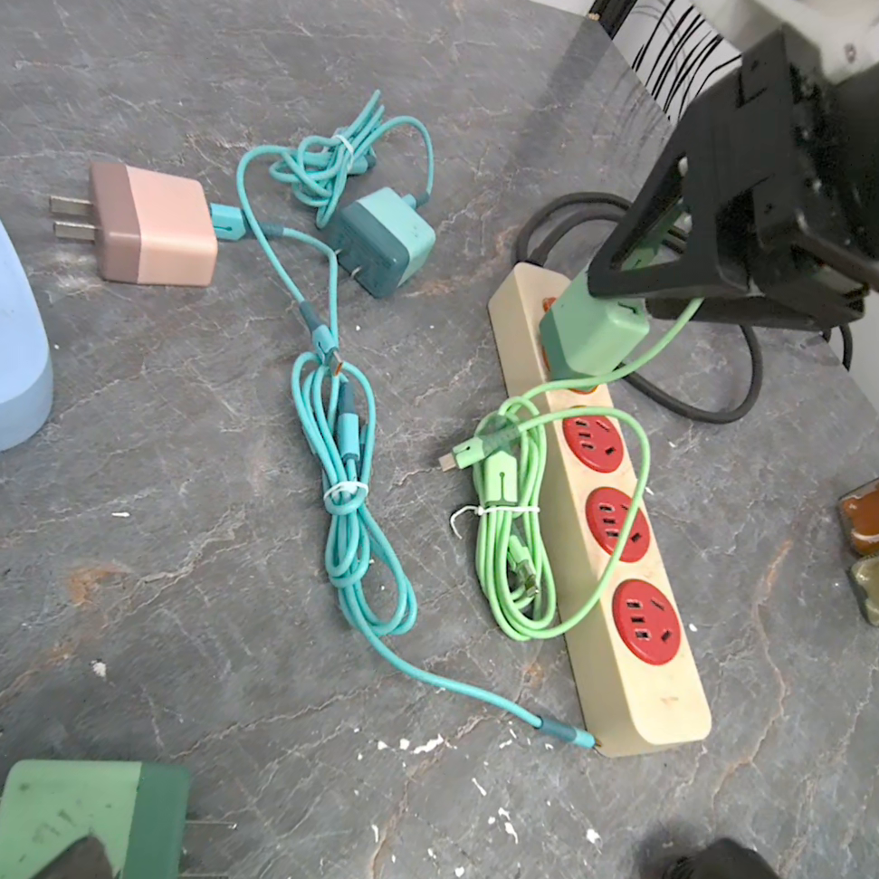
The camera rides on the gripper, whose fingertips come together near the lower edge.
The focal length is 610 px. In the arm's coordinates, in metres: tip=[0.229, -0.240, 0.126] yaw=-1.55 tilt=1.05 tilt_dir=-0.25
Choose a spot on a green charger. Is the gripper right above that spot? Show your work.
Green charger: pixel (65, 799)
Spot straight below the gripper: (242, 873)
Offset right in the picture ≈ -0.053 m
Offset up in the picture ≈ 0.014 m
Picture right, in the arm's axes = (cos(yaw), sin(yaw)) = (cos(-1.55), sin(-1.55)) = (0.021, -1.000)
Picture up, in the arm's axes = (-sin(yaw), cos(yaw)) = (1.000, 0.021)
Move = offset right * picture right + offset up * picture up = -0.053 * (0.021, -1.000) + 0.014 * (1.000, 0.021) = (0.013, 0.053) m
New position = tip + move = (0.229, -0.240) + (0.013, 0.053) = (0.242, -0.187) m
Distance to move = sqrt(0.013^2 + 0.053^2) = 0.055 m
Lined up (within 0.02 m)? 0.055 >= 0.02, so no
